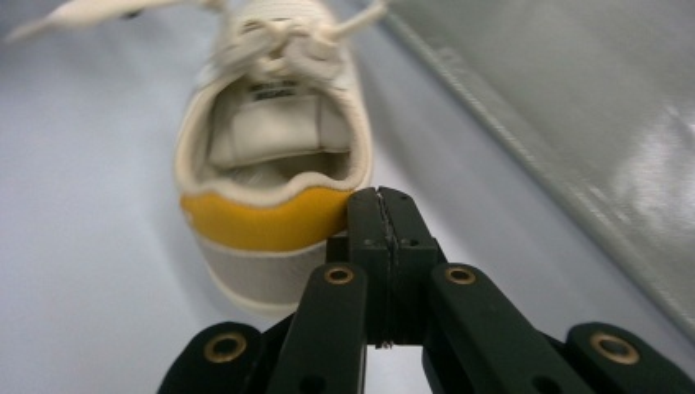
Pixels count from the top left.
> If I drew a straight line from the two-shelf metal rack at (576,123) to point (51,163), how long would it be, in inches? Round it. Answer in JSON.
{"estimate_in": 11}
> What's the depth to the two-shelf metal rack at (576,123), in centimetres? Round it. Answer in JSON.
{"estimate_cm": 20}
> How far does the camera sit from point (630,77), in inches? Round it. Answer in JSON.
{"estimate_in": 9}
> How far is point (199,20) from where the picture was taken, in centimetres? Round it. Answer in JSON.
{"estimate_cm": 22}
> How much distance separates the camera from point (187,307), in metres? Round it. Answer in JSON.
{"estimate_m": 0.14}
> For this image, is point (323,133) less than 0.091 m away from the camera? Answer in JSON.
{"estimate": false}
